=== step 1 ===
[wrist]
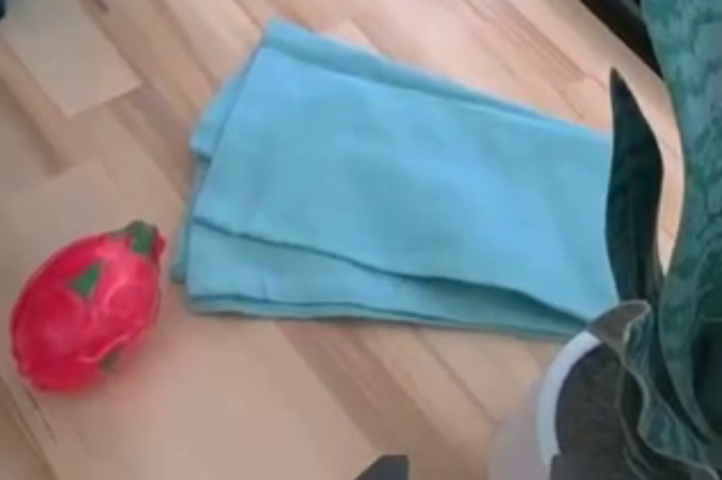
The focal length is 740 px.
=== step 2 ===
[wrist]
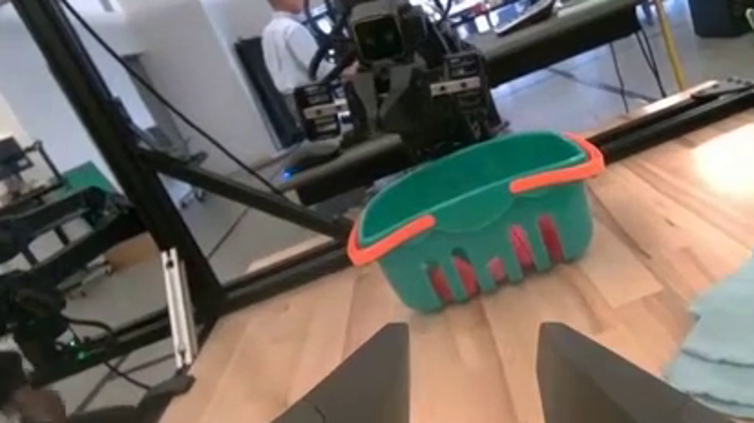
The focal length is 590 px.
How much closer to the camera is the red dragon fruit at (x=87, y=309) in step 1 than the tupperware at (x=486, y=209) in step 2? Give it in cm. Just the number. 21.1
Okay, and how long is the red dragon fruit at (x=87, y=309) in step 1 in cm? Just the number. 7.6
